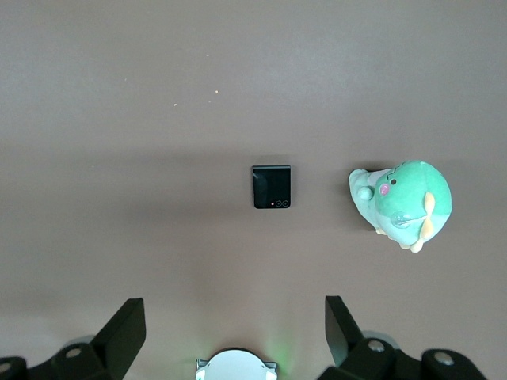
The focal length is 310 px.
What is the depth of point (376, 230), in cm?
57.5
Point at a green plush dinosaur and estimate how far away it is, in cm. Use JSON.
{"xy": [404, 202], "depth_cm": 41.6}
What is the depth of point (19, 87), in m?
0.561
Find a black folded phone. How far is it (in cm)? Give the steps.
Position in the image: (271, 186)
Endpoints: (271, 165), (271, 208)
Size in pixels = 208 - 165 = 43 px
Physical size ≈ 8.3 cm
Depth = focal length * physical size / size in pixels = 310 * 8.3 / 43 = 59.8 cm
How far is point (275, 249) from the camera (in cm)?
62.9
